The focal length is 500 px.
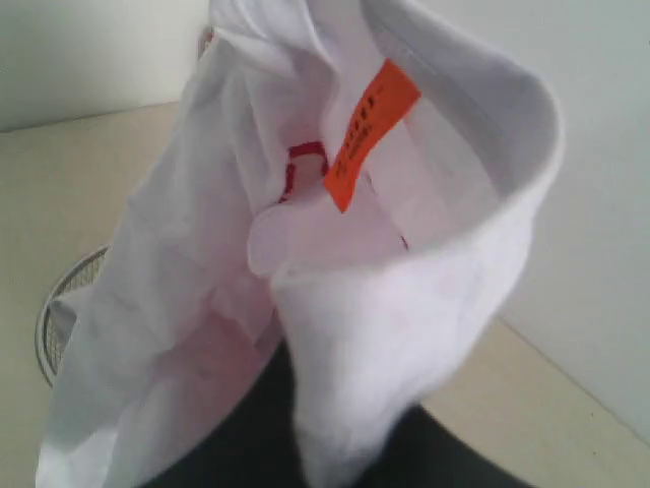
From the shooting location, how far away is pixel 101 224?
1.750ft

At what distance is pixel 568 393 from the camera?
1.579 ft

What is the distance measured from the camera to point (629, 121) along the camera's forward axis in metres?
0.377

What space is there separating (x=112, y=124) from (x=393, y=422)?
702 millimetres

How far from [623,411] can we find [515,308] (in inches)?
4.93

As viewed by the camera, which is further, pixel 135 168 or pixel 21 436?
pixel 135 168

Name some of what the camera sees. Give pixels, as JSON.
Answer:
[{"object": "small orange tag", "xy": [368, 133]}]

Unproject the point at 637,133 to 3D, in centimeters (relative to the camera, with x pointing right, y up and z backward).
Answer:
(23.3, 6.6, -37.5)

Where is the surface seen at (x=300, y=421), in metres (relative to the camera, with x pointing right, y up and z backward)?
(-0.004, -0.030, -0.076)

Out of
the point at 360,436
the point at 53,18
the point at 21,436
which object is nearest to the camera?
the point at 360,436

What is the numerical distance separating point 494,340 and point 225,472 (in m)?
0.503

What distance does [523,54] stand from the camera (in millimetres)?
424

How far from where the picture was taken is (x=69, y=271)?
1.553ft

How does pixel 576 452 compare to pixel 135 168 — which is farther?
pixel 135 168

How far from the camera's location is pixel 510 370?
491 millimetres

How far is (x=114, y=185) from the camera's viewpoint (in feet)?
1.925

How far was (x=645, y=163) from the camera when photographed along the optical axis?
1.235 feet

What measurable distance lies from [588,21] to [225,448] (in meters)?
0.422
